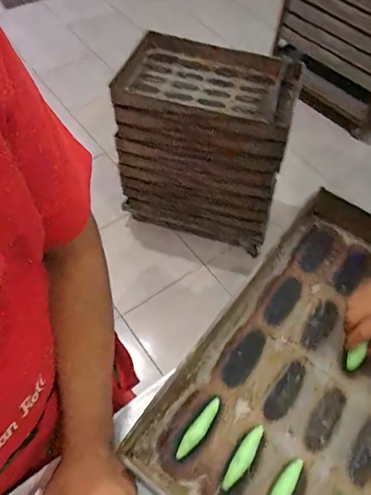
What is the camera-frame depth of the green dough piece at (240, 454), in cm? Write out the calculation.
Edges: (260, 425), (225, 491)
Real size across the view ≈ 9.2 cm
Size in the image = √((260 - 225)² + (491 - 425)²) = 75 px
Focal length ≈ 390 px
Distance = focal length · real size / size in the image = 390 · 9.2 / 75 = 47.8 cm
